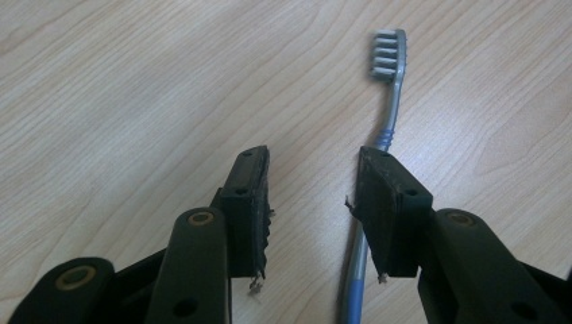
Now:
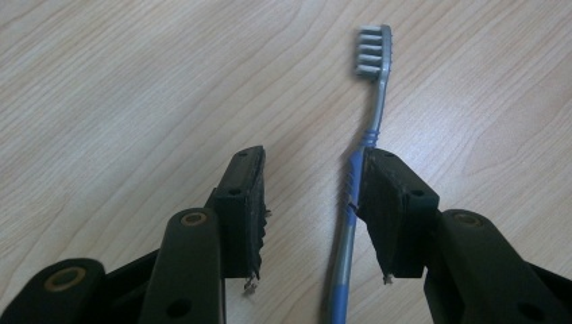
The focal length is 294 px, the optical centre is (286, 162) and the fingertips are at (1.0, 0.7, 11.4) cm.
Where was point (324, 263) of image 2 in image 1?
[340, 259]
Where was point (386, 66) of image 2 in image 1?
[401, 68]
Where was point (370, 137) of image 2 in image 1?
[385, 136]
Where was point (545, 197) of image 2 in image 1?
[556, 197]
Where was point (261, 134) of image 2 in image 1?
[279, 133]
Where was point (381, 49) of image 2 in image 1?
[396, 52]
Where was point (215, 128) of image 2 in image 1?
[235, 127]
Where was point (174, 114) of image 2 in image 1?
[196, 113]
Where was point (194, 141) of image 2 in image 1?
[215, 139]
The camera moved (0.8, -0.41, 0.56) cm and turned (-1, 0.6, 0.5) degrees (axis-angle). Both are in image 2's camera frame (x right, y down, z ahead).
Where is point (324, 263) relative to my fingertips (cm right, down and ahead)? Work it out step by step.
Match in image 1: (340, 259)
Lens distortion: small
Without the rotation = (340, 259) rotated by (1, -0.6, -0.5) degrees = (337, 253)
Shift in x = 337 - 324 = 13 px
Pixels from centre = 337 - 286 = 51 px
Depth = (focal length · move right - pixels from centre · move ahead) / shift = (294 · 0.8 - 51 · 0.56) / 13 = (235.2 - 28.56) / 13 = 206.64 / 13 = 15.9 cm
Right of the camera = (x - centre x) · depth / focal length = (324 - 286) · 15.9 / 294 = 2.1 cm
Down from the camera = (y - centre y) · depth / focal length = (263 - 162) · 15.9 / 294 = 5.5 cm
From the fingertips = (right, down, depth) - fingertips = (2.1, 5.5, 15.9) - (1.0, 0.7, 11.4) = (1.1, 4.8, 4.5) cm
Between the fingers? no
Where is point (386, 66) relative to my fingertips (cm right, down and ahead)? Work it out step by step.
Match in image 1: (401, 68)
Lens distortion: small
Without the rotation = (401, 68) rotated by (1, -0.6, -0.5) degrees = (397, 62)
Shift in x = 397 - 386 = 11 px
Pixels from centre = 397 - 286 = 111 px
Depth = (focal length · move right - pixels from centre · move ahead) / shift = (294 · 0.8 - 111 · 0.56) / 11 = (235.2 - 62.16) / 11 = 173.04 / 11 = 15.7 cm
Right of the camera = (x - centre x) · depth / focal length = (386 - 286) · 15.7 / 294 = 5.3 cm
Down from the camera = (y - centre y) · depth / focal length = (66 - 162) · 15.7 / 294 = -5.1 cm
From the fingertips = (right, down, depth) - fingertips = (5.3, -5.1, 15.7) - (1.0, 0.7, 11.4) = (4.3, -5.8, 4.3) cm
Between the fingers? no
